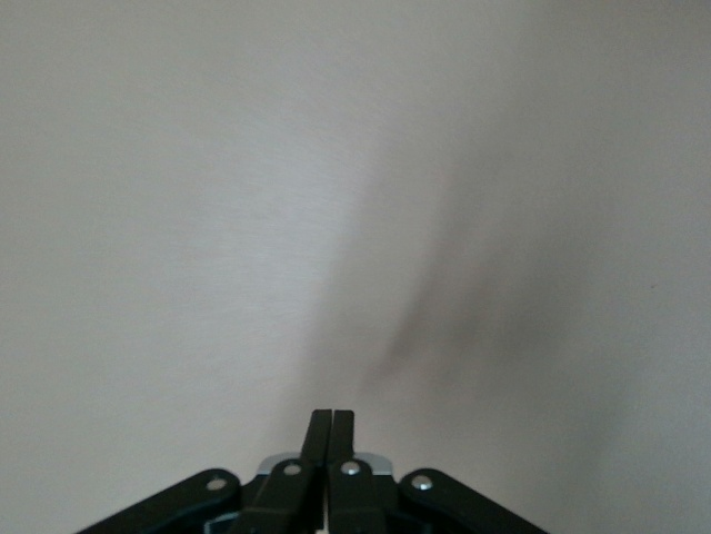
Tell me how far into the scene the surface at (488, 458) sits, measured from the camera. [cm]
Roughly 23.5 cm.
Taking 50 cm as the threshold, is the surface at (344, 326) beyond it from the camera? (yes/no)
no
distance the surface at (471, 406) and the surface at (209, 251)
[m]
0.163 m
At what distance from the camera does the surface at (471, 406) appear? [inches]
The camera is 9.1 in from the surface at (471, 406).
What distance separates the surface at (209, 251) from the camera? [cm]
The camera is 22.6 cm from the surface at (209, 251).
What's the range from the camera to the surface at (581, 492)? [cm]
That's 23.4 cm.
